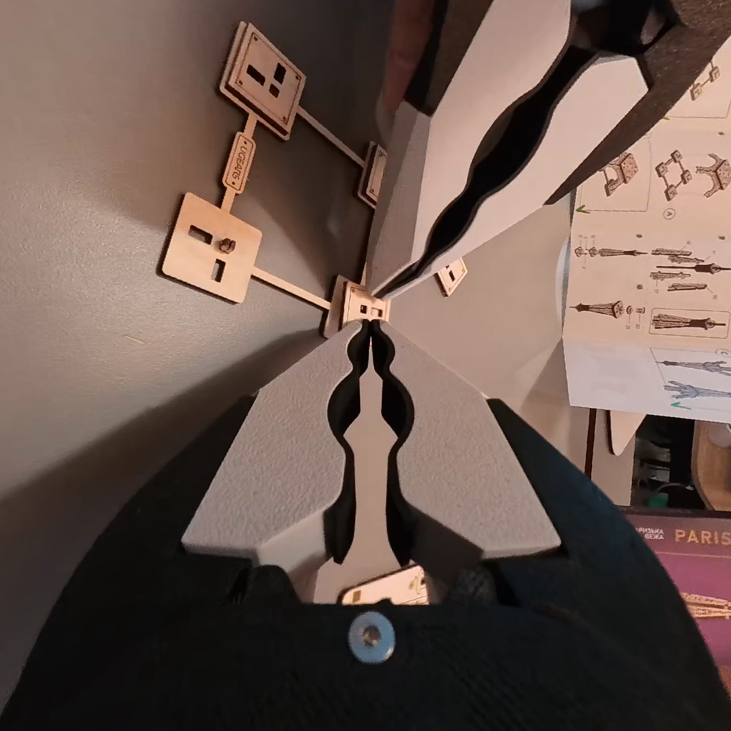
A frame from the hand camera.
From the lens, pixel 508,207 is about 130 mm away.
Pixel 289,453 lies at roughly 81 mm from the camera.
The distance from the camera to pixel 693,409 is 237 mm.
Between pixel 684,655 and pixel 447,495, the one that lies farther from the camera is pixel 447,495.
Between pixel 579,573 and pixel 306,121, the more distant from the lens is pixel 306,121.
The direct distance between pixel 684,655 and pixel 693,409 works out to 243 mm.
